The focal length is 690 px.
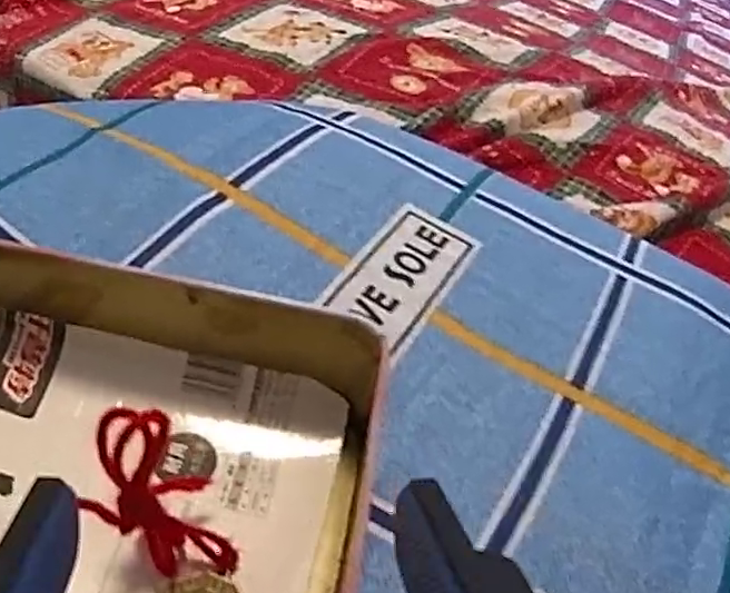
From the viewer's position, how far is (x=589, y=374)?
0.786 feet

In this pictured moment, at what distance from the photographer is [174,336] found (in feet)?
0.658

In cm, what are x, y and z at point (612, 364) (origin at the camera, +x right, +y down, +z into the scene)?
(9.4, 2.4, 24.5)

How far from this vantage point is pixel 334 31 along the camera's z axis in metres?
0.455

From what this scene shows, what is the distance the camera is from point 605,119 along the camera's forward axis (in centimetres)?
42.1

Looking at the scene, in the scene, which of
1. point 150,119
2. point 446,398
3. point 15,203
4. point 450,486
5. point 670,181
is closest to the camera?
point 450,486

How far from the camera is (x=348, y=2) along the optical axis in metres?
0.504

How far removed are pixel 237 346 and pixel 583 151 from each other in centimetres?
26.9

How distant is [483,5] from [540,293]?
439 mm

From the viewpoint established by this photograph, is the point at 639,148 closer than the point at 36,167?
No

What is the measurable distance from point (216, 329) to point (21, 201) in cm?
12.1

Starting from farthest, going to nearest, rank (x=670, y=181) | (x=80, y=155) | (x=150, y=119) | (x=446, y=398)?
(x=670, y=181) > (x=150, y=119) > (x=80, y=155) > (x=446, y=398)

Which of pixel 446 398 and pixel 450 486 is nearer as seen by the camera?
pixel 450 486

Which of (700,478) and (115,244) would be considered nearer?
(700,478)

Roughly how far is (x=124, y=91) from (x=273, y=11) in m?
0.140

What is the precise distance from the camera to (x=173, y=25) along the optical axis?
441mm

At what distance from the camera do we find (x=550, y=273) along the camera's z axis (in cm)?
27.7

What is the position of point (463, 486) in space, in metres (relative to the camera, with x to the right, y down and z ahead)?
(0.031, 0.057, 0.201)

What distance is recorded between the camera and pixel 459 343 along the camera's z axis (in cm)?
24.3

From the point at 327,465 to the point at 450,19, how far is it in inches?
17.04

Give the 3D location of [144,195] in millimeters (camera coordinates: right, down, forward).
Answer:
(-89, -42, 264)

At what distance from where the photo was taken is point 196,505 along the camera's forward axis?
180mm

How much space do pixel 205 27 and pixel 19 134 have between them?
20.0 cm
